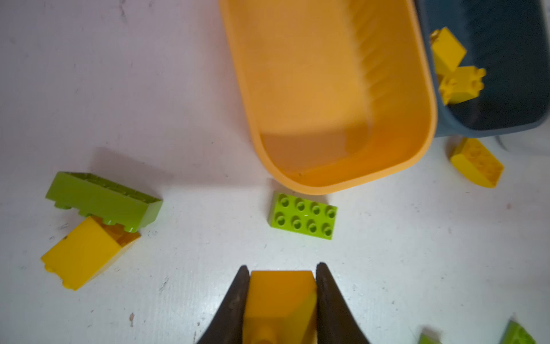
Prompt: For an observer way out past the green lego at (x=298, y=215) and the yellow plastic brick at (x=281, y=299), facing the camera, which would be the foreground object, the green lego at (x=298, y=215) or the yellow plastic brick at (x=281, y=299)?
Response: The green lego

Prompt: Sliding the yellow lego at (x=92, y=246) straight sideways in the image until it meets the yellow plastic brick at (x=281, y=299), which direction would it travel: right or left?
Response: Right

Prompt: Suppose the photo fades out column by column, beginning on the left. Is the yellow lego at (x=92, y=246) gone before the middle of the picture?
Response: Yes

